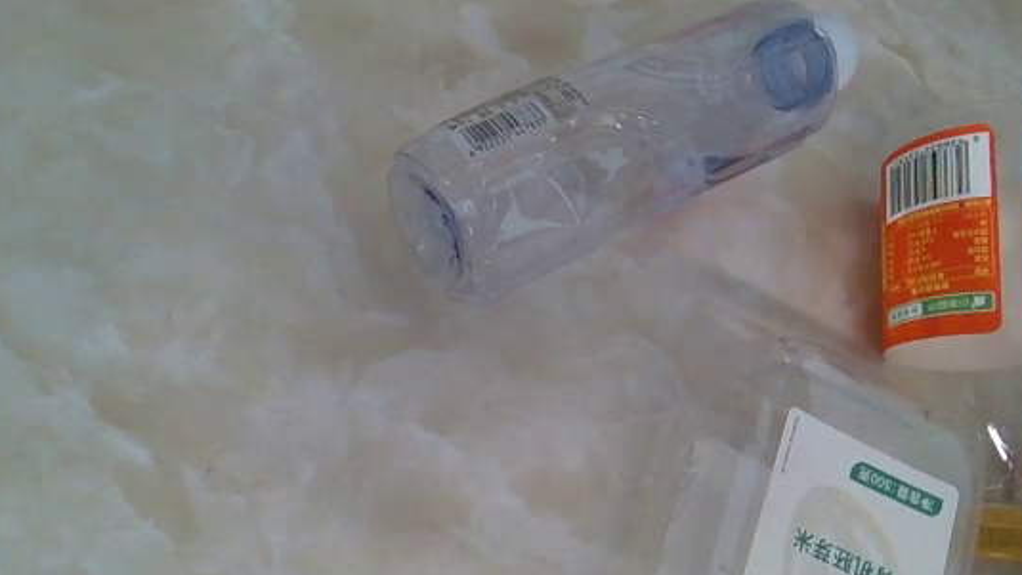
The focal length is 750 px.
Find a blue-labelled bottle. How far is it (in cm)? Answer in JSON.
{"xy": [524, 182], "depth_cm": 21.2}
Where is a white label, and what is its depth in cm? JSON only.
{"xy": [545, 102], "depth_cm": 21.9}
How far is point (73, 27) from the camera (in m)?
0.243
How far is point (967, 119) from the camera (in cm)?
26.1
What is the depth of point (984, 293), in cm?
24.6
